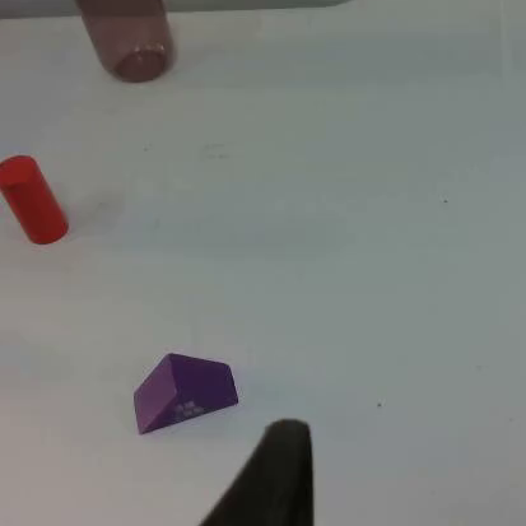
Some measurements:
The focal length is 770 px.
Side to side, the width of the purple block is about 1.5 inches.
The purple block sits 17.0 inches from the camera.
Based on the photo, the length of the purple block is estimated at 2.3 inches.
